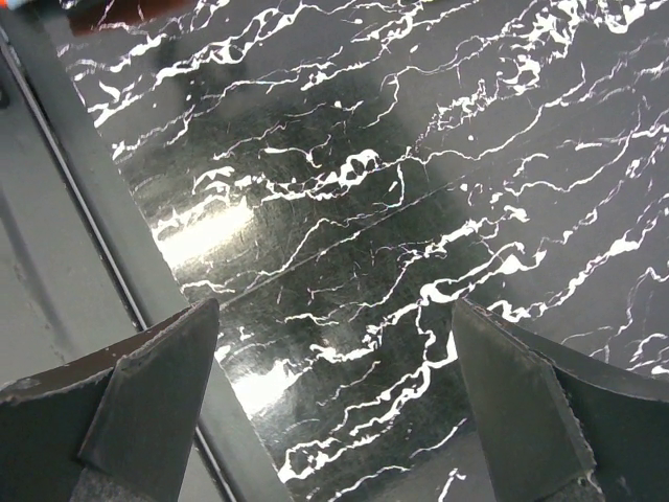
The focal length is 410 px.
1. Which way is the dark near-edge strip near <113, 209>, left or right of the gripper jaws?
left
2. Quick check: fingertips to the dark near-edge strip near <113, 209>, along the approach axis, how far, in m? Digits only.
0.168
